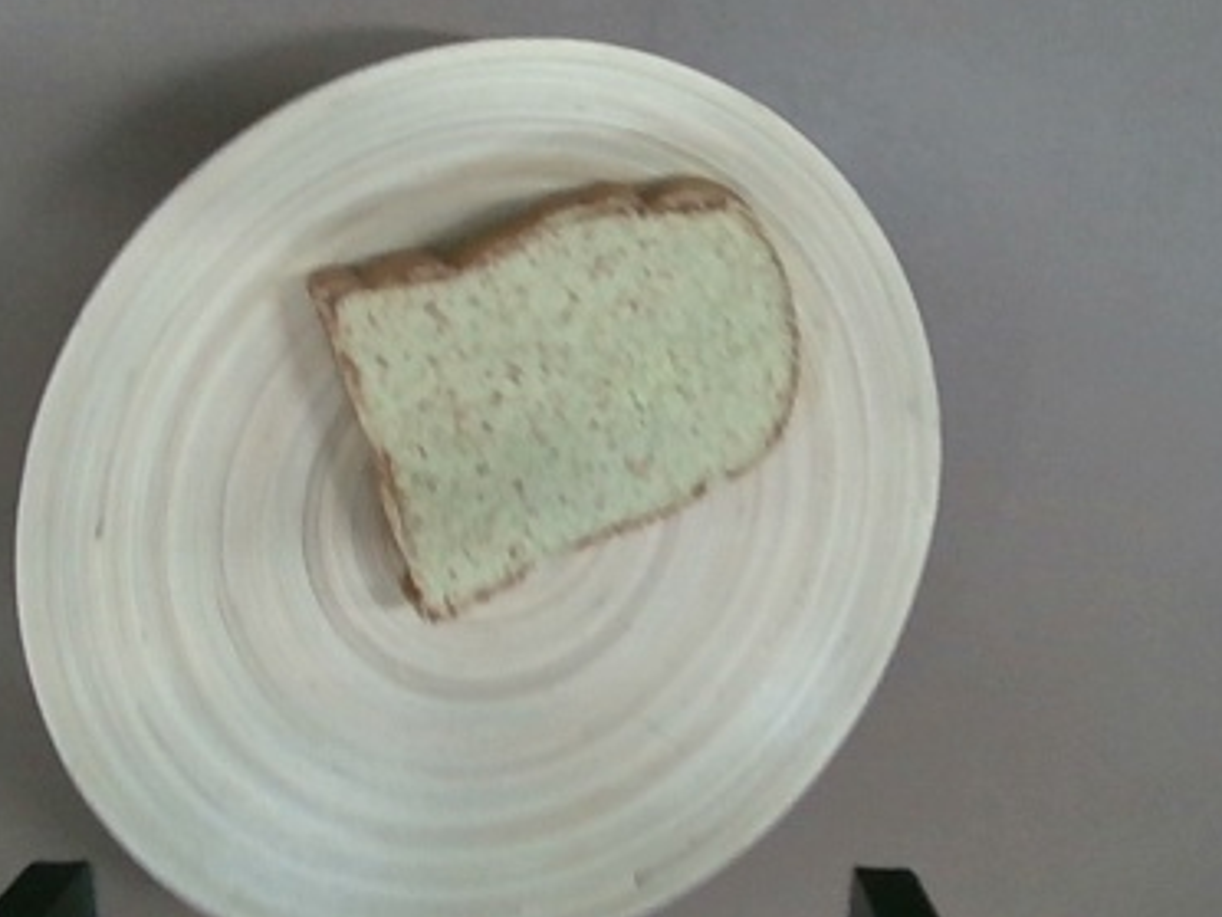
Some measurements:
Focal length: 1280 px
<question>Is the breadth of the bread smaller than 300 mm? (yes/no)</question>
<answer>yes</answer>
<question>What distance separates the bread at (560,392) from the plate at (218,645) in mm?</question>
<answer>130 mm</answer>
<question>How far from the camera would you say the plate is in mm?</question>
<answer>390 mm</answer>
